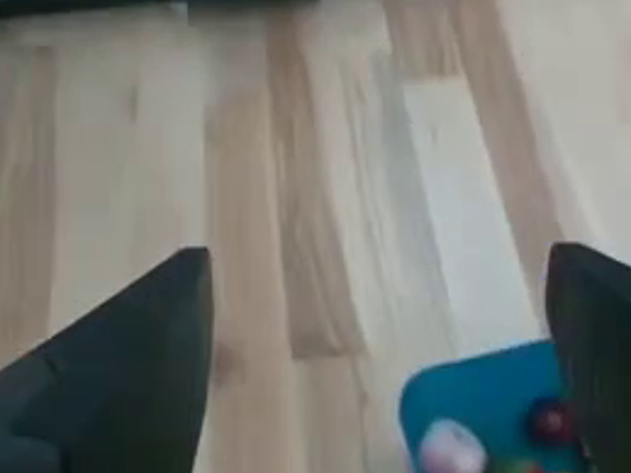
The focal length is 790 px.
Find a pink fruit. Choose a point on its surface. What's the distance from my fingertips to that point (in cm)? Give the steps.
Where the fingertips would meet: pixel (383, 274), depth: about 10.9 cm
Pink fruit: pixel (454, 459), depth: about 34.6 cm
Forward = object depth - fingertip depth = 34.6 - 10.9 = 23.7 cm
Right of the fingertips: about 5.5 cm
Down from the fingertips: about 12.2 cm
Total distance = sqrt(forward^2 + right^2 + down^2) = sqrt(23.7^2 + 5.5^2 + 12.2^2) = 27.2 cm
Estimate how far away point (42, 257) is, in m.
0.459
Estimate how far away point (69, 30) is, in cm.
57.6
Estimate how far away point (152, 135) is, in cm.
51.1
